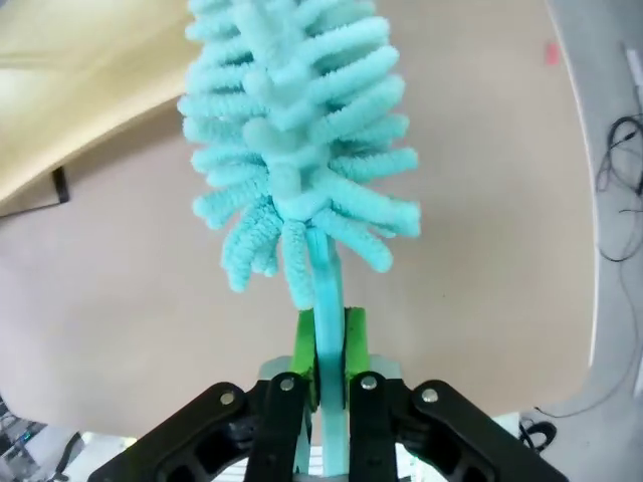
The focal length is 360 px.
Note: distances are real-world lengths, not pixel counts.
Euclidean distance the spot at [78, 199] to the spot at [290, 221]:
17.1 inches
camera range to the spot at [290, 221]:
4.3 inches
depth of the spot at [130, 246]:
16.0 inches
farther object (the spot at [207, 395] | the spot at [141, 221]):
The spot at [141, 221]
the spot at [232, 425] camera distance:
3.7 inches
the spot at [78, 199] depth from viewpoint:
16.0 inches
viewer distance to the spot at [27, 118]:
8.4 inches
